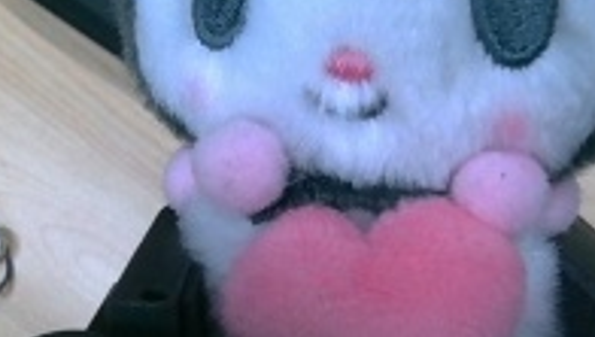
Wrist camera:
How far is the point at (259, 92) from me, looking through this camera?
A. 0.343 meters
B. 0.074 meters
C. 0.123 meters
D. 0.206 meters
B.

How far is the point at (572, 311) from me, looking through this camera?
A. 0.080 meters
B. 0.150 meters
A.

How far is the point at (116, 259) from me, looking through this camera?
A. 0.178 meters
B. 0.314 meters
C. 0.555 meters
B.

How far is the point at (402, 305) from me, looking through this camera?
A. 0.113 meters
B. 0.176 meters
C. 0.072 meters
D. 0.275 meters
C.

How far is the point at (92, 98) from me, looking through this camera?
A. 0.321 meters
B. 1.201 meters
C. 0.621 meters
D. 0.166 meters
A.

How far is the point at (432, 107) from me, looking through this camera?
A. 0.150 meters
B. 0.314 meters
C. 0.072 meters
C.

